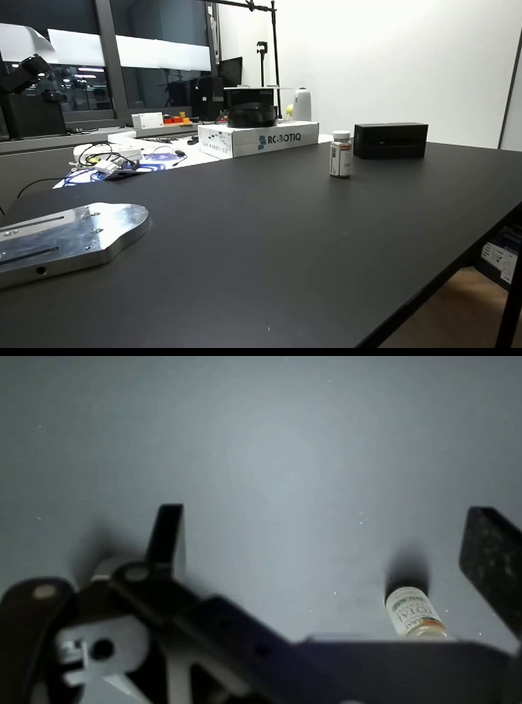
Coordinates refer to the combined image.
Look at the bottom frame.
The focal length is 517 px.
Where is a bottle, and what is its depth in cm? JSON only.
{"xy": [410, 612], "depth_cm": 57.3}
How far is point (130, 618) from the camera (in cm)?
10.7
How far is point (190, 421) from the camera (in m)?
0.569
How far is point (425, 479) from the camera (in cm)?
58.1
